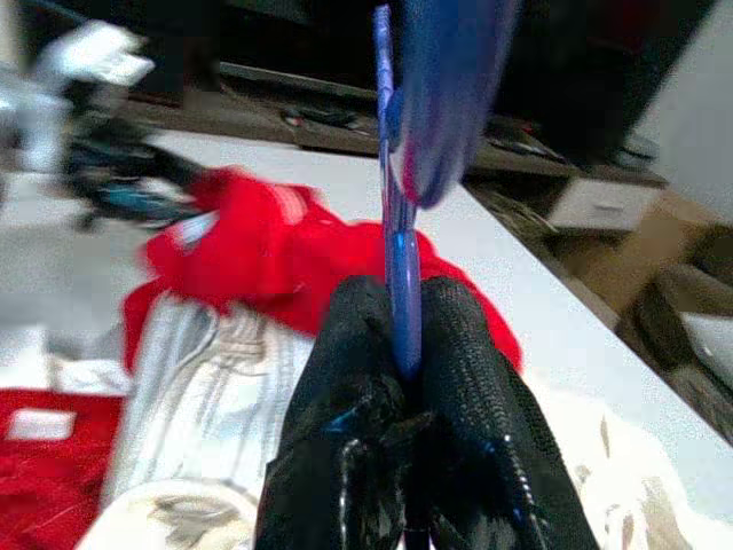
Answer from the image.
(1) Who's farther from the camera here, the spot at pixel (346, 259) or the spot at pixel (411, 267)?
1) the spot at pixel (346, 259) 2) the spot at pixel (411, 267)
Solution: 1) the spot at pixel (346, 259)
(2) Any idea how far the spot at pixel (234, 454) is from the spot at pixel (411, 267)?
1) 2.1 centimetres 2) 21.4 centimetres 3) 4.5 centimetres 4) 9.8 centimetres
Solution: 2) 21.4 centimetres
(3) How much distance separates the camera from the spot at pixel (205, 241)?
1) 114.5 centimetres 2) 28.1 centimetres 3) 56.8 centimetres
Solution: 2) 28.1 centimetres
(4) What's the distance from my viewpoint to the spot at pixel (192, 430)?
1) 16.9 centimetres 2) 37.3 centimetres 3) 11.4 centimetres 4) 25.1 centimetres
Solution: 4) 25.1 centimetres
(5) Looking at this photo, is the spot at pixel (234, 454) farther from the camera than the spot at pixel (206, 303)?
1) Yes 2) No
Solution: 2) No
(6) Compute the depth of the spot at pixel (63, 85) in camera coordinates.
1) 25.8 centimetres 2) 12.1 centimetres
Solution: 1) 25.8 centimetres
(7) how far between the spot at pixel (346, 259) and the spot at pixel (192, 430)
1) 13.1 centimetres 2) 6.2 centimetres
Solution: 1) 13.1 centimetres
